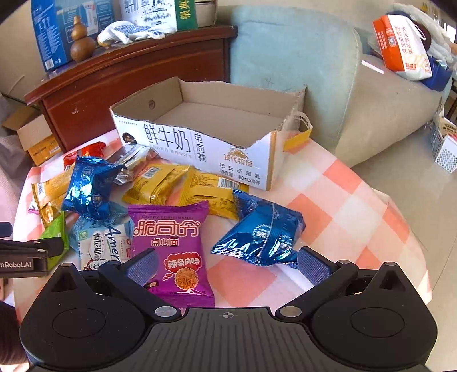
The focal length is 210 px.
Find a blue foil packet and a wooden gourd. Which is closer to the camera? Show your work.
Blue foil packet: at (260, 232), depth ≈ 17.9 cm
Wooden gourd: at (81, 43), depth ≈ 25.5 cm
Depths: 17.9 < 25.5
Closer to the camera: blue foil packet
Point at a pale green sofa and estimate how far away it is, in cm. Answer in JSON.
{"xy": [314, 77], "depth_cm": 28.5}
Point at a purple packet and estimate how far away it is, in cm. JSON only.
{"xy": [171, 243], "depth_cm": 20.0}
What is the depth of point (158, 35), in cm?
29.9
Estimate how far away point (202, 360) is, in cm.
3.8
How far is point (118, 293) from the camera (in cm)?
6.6
